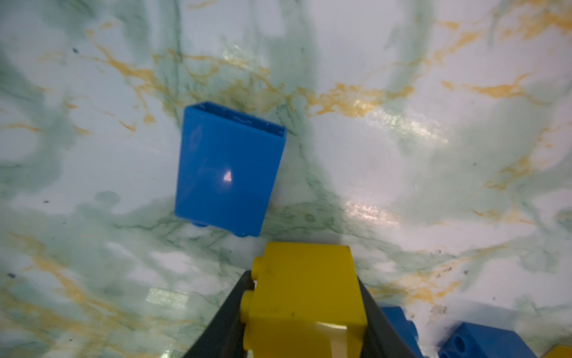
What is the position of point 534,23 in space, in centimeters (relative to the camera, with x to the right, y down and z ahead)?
(8.0, -4.5, 6.7)

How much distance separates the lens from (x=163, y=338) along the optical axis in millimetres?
123

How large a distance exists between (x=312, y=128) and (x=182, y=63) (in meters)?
0.051

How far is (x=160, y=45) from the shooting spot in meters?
0.068

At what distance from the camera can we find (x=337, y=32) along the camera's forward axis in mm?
67

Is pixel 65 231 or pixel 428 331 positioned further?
pixel 428 331

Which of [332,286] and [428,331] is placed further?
[428,331]

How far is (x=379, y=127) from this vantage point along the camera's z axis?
0.260ft

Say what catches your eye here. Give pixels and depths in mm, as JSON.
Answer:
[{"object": "yellow brick", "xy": [306, 297], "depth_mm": 72}]

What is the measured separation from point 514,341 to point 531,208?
85 mm

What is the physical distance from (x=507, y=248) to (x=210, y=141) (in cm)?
14.9

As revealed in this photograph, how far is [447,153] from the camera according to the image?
8.4 centimetres

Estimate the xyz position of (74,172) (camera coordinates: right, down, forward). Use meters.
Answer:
(-0.094, 0.002, 0.084)

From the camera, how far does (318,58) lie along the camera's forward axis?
0.230 feet

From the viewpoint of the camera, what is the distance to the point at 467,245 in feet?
0.335

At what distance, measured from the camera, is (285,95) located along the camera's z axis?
0.244ft
